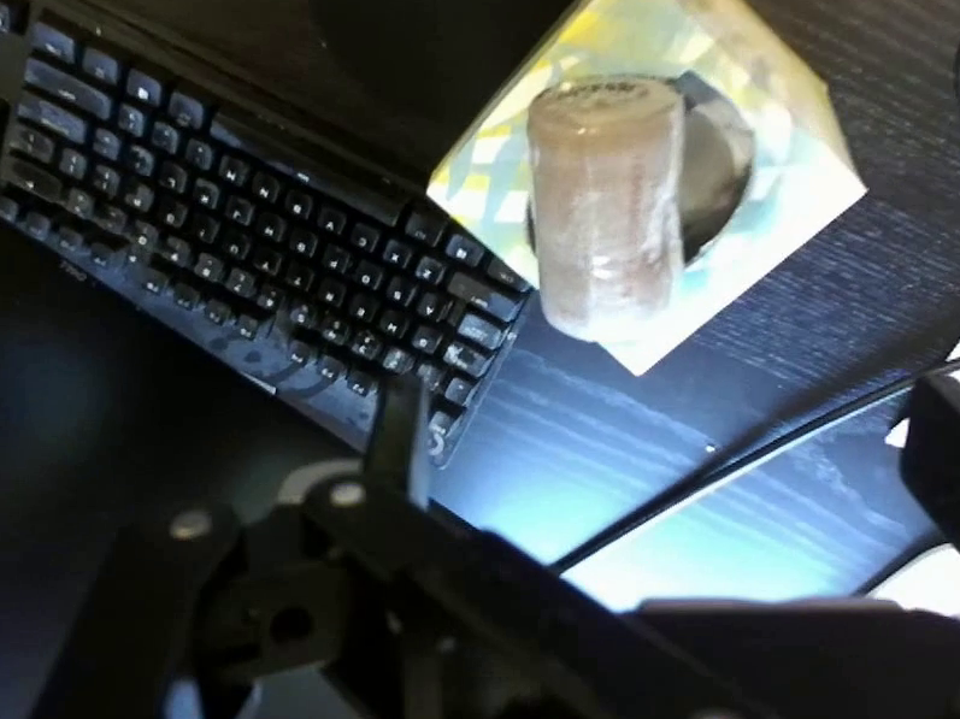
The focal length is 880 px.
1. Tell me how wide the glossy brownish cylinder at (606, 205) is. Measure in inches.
About 1.9 inches across.
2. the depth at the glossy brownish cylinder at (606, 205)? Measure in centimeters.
I'd estimate 28.4 centimeters.
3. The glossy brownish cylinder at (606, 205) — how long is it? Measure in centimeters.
Looks like 9.3 centimeters.
